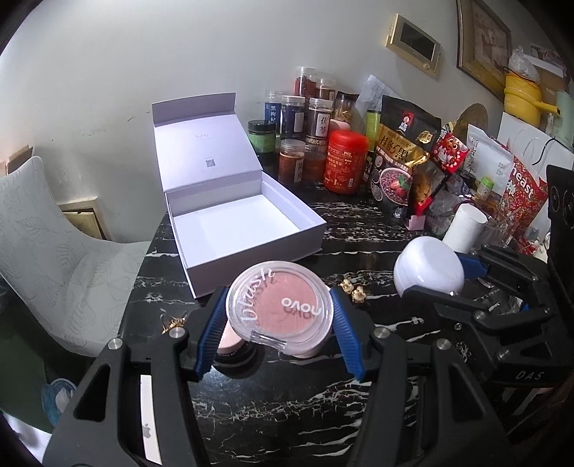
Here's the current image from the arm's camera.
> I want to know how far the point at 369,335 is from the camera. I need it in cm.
It's about 7.6cm away.
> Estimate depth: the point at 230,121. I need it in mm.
Roughly 524mm.
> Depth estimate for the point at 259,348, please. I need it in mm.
It's roughly 236mm from the lens.
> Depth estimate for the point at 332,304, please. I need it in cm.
It's roughly 11.1cm from the lens.
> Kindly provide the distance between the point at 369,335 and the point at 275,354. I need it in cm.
~19.3cm
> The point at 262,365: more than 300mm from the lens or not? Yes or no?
no
